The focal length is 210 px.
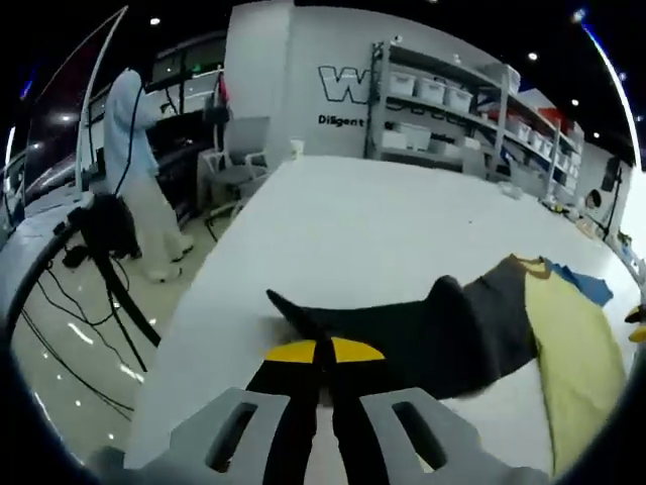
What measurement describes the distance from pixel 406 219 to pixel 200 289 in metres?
0.361

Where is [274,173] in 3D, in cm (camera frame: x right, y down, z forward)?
(-16.4, -21.1, 62.5)

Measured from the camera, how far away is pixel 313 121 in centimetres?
218.5

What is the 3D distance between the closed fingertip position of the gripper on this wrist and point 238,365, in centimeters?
9.0

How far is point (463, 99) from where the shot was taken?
149.4 centimetres

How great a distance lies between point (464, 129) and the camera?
2.175 m

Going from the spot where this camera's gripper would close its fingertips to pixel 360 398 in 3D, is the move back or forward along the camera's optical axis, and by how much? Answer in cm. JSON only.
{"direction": "back", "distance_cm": 6.9}

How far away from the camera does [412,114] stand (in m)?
2.131

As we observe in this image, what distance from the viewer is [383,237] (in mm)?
328

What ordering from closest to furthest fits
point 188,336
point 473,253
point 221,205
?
1. point 188,336
2. point 473,253
3. point 221,205

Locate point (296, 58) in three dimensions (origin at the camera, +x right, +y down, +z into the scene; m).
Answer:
(-0.350, -2.071, 1.743)

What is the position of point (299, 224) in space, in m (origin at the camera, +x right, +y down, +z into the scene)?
(-0.046, -0.028, 0.350)

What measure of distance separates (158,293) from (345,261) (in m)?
1.545

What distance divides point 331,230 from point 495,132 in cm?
335.7

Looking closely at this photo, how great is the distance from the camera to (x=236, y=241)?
11.74 inches

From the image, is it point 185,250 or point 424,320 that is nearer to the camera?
point 424,320

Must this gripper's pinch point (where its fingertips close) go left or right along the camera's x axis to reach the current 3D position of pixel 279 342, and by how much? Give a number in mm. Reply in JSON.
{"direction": "left", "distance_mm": 39}

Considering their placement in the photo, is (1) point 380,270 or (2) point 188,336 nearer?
(2) point 188,336

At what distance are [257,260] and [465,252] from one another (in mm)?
322

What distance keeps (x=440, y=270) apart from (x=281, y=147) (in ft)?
7.431

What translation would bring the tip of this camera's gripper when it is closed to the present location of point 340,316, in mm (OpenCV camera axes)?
(15, 17, 59)

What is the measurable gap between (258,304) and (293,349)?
0.408ft

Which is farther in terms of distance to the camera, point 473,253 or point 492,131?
point 492,131

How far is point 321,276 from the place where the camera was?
0.809 feet

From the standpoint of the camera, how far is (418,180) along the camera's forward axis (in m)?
0.667

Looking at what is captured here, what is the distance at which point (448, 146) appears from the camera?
73.26 inches

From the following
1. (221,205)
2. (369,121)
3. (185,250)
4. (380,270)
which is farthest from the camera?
(369,121)
